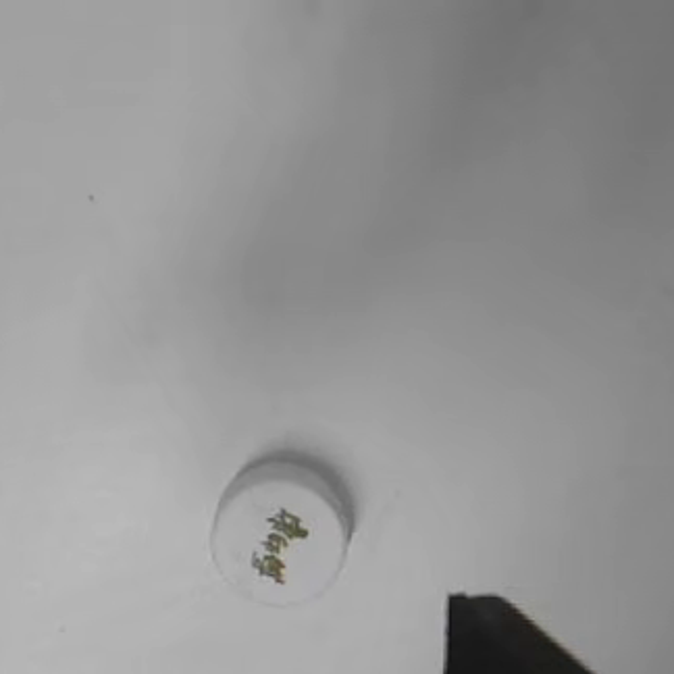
The small round white plastic cap at pixel (281, 525) has a width of 2.5 cm.
The small round white plastic cap at pixel (281, 525) lies at roughly 19.1 cm from the camera.
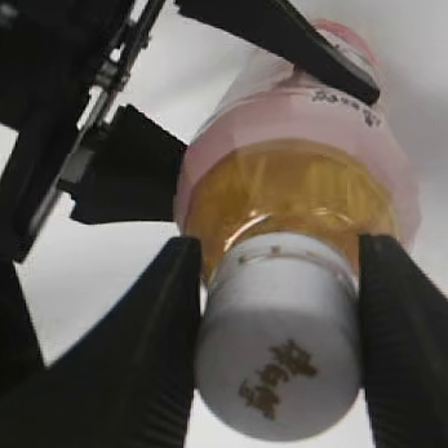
The white cap at pixel (278, 351) has a width of 2.6 cm.
The bottle at pixel (295, 171) lies at roughly 13.6 cm from the camera.
